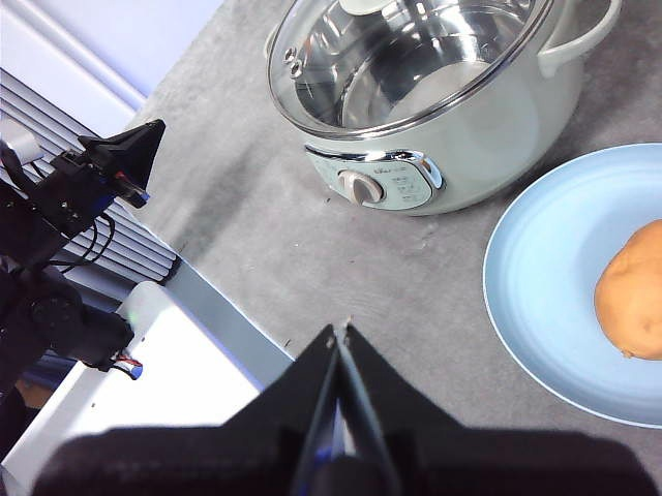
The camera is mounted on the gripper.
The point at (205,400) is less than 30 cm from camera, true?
Nope.

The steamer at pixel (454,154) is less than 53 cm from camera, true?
Yep.

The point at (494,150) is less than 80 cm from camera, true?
Yep.

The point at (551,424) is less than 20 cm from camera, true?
Nope.

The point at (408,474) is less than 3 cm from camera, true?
Nope.

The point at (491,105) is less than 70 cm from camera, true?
Yep.

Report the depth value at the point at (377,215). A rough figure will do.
I'd say 46 cm.

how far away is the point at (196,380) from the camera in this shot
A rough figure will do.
Close to 48 cm.

